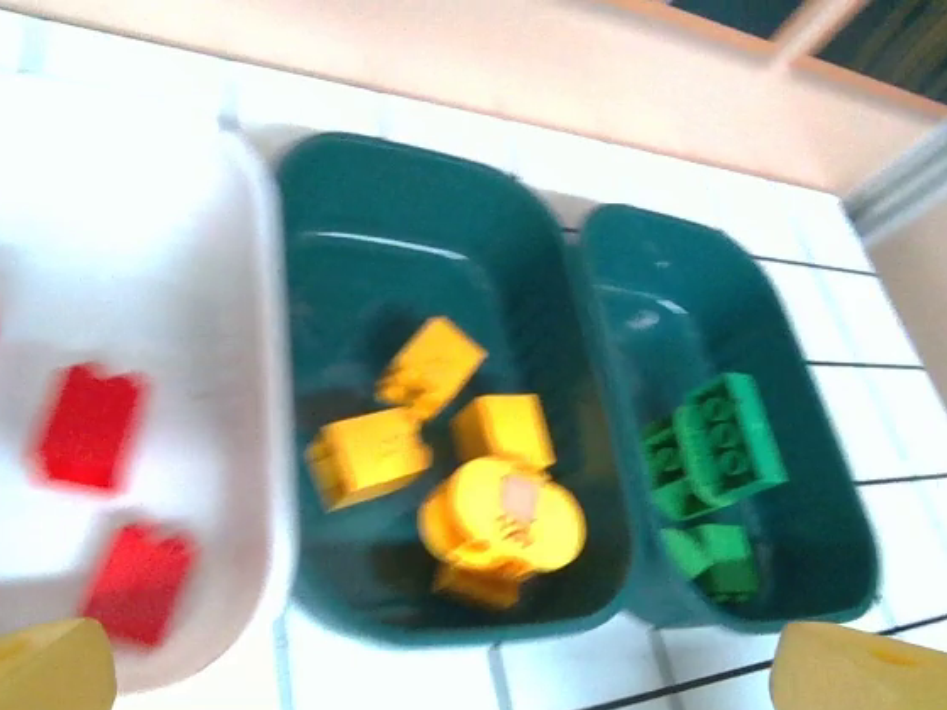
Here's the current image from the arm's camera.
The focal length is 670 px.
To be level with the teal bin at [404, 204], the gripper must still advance 31 cm.
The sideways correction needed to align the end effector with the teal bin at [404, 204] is 2 cm to the left.
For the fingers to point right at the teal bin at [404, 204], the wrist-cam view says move up.
